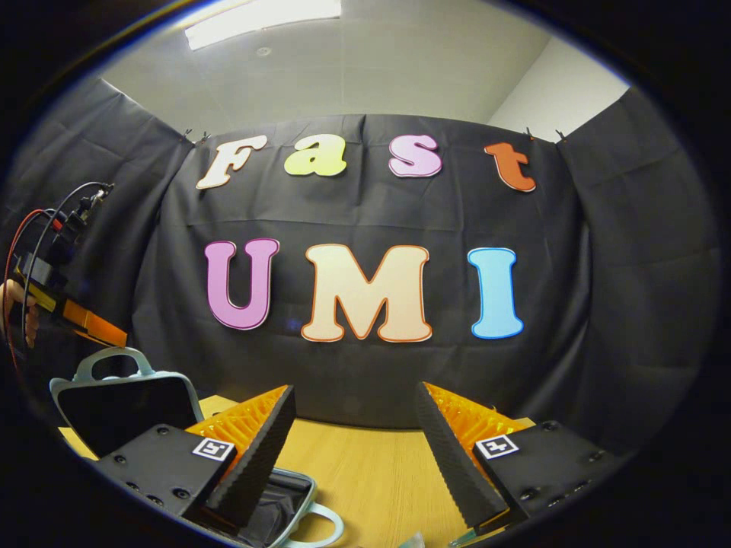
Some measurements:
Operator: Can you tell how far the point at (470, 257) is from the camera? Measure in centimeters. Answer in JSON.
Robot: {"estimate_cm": 74.1}
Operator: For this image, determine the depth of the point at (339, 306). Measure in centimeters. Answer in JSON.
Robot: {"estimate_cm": 70.9}
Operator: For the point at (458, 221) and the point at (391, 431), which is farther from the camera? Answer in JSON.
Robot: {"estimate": "point at (458, 221)"}
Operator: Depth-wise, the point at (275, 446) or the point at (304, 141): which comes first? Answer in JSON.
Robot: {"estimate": "point at (275, 446)"}
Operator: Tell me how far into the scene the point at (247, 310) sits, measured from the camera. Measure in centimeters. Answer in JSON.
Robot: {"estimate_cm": 68.9}
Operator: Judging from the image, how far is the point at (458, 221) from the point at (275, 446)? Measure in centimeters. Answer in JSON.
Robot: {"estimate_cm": 83.1}
